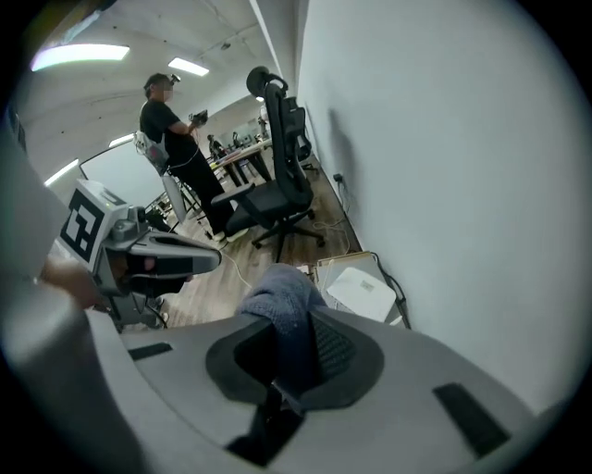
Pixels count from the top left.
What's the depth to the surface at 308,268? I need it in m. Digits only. 0.817
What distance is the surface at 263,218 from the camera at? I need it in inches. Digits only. 30.3
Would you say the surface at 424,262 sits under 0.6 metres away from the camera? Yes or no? yes
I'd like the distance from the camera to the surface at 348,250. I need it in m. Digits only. 0.982
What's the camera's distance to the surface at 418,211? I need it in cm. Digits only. 25.5
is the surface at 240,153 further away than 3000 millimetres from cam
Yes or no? no
